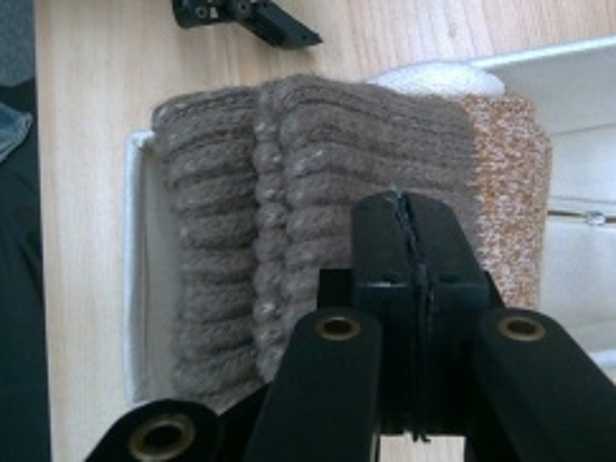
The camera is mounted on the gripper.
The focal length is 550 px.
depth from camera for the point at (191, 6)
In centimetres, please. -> Roughly 25.0 cm.
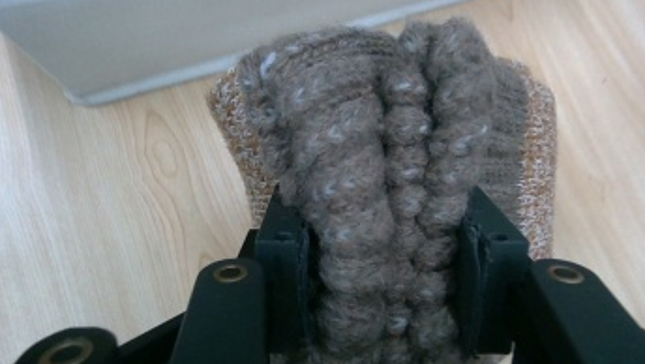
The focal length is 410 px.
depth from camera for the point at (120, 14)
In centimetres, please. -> Roughly 19.6 cm.
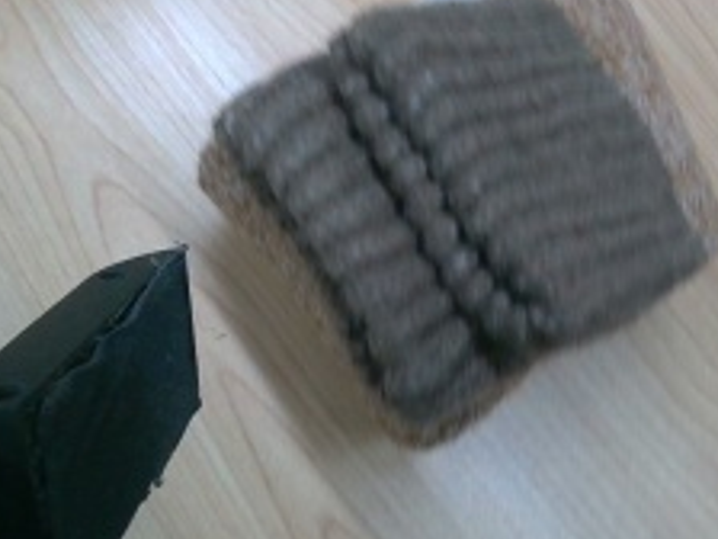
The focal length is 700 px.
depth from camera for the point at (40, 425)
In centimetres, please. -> Roughly 6.4 cm.
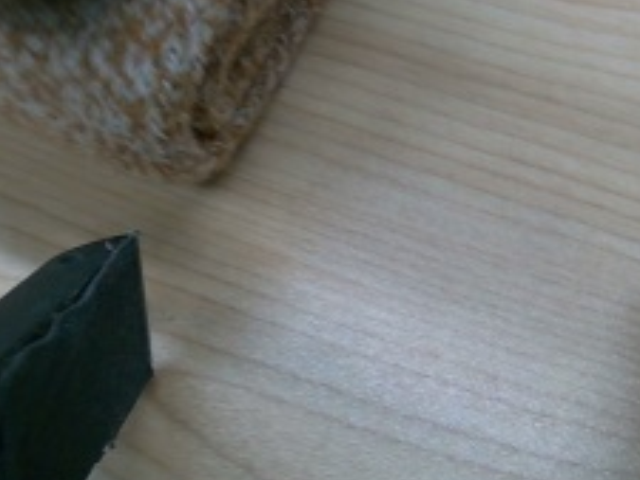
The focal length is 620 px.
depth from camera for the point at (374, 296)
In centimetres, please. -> Roughly 10.7 cm.
